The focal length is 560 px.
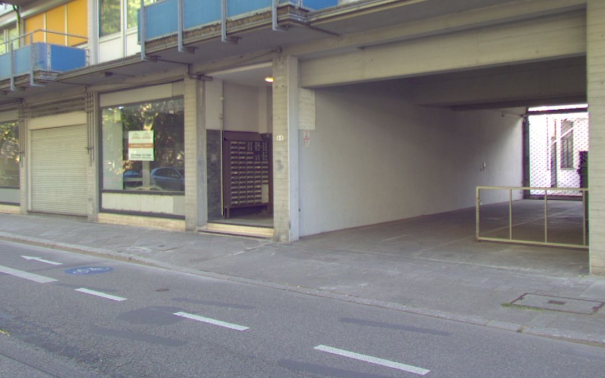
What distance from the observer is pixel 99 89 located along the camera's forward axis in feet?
46.1

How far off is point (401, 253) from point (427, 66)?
9.62 feet

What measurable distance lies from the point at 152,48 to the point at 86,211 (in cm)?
613

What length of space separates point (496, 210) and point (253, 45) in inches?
383

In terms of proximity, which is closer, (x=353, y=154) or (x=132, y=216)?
(x=353, y=154)

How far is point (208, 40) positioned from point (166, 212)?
15.1 feet

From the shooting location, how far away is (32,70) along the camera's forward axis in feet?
43.8

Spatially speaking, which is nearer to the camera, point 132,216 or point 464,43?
point 464,43

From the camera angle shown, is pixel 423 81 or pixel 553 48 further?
pixel 423 81

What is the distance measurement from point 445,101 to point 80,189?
9865mm

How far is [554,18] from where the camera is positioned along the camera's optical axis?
26.4 ft

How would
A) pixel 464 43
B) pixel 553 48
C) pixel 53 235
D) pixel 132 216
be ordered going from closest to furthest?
pixel 553 48
pixel 464 43
pixel 53 235
pixel 132 216

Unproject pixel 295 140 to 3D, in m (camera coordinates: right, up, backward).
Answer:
(-0.14, 0.87, -10.34)

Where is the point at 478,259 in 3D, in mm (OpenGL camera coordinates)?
(2531, -979, -8412)

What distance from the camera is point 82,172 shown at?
48.8 feet

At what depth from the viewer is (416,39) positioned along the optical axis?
925cm

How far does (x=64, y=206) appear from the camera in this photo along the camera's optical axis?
15.5 m

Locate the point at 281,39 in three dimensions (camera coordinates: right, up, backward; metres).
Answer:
(-0.36, 2.55, -9.75)

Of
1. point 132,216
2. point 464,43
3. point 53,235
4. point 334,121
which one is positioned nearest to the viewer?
point 464,43

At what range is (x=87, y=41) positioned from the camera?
14.2 metres

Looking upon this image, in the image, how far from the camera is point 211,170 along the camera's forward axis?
12.1 metres

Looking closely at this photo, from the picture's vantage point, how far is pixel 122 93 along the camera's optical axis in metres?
13.6

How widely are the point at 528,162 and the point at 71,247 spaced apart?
16702 mm
